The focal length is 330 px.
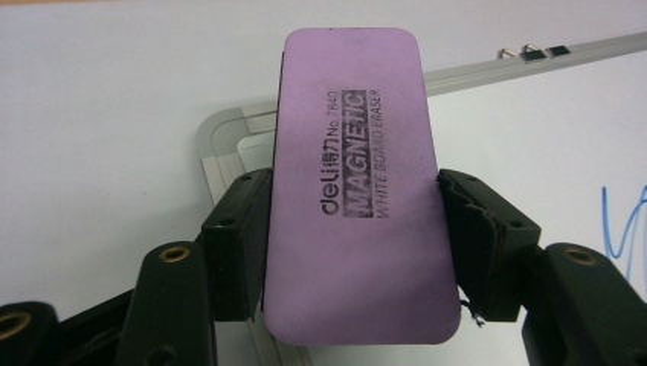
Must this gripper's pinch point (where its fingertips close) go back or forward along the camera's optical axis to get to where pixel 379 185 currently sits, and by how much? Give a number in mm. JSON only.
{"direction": "back", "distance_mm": 21}

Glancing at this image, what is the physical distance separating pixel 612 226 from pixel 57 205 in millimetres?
265

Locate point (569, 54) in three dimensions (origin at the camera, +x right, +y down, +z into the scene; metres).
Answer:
(0.177, -0.093, 0.236)

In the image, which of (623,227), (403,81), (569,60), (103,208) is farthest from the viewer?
(569,60)

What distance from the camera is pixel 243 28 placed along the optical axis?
0.211 m

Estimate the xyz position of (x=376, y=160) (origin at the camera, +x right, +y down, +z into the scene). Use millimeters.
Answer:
(15, -6, 94)

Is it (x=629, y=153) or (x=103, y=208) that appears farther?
(x=629, y=153)

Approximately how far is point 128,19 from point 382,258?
0.698ft

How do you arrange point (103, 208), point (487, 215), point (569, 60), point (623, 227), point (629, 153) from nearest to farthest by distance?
point (487, 215)
point (103, 208)
point (623, 227)
point (629, 153)
point (569, 60)

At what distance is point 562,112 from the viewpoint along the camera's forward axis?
207mm

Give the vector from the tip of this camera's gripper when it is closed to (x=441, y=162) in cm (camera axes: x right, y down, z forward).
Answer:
(5.2, -1.8, 5.9)

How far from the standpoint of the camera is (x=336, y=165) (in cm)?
9.3

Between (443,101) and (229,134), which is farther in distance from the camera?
(443,101)

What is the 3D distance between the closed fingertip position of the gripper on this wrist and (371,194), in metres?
0.022

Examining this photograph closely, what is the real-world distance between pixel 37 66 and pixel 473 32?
0.913ft

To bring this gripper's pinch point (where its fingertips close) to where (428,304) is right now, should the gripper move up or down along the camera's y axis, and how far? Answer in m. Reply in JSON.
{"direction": "down", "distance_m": 0.022}

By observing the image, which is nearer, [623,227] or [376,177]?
[376,177]

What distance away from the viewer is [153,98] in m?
0.174

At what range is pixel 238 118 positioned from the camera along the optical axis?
6.35 inches

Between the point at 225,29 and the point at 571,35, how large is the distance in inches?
10.62

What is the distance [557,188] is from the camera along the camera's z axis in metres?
0.176

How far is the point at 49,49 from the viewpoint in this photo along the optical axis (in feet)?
0.588

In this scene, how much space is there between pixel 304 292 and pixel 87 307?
95 millimetres

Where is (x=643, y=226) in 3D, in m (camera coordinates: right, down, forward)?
(0.168, 0.023, 0.173)

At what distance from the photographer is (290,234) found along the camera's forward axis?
0.089 meters

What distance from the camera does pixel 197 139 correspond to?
152 mm

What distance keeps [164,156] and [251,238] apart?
0.347 feet
